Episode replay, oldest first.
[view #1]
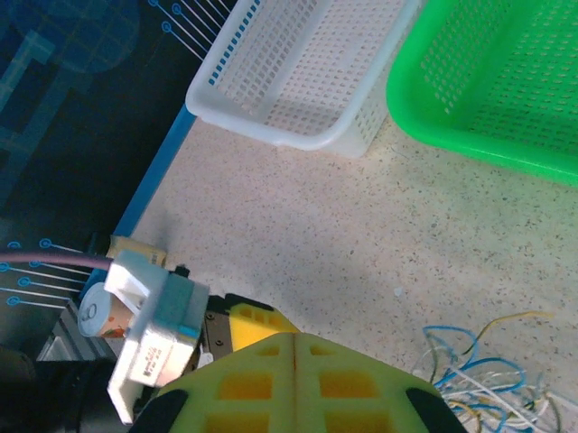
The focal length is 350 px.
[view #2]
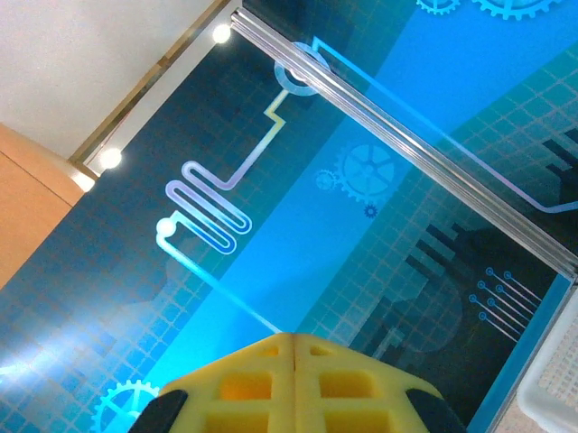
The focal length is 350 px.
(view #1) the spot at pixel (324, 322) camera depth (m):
0.360
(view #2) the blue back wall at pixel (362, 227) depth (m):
0.778
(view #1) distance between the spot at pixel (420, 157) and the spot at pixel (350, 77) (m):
0.152
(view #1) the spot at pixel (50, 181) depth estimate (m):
0.569
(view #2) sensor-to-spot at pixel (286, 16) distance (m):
0.725
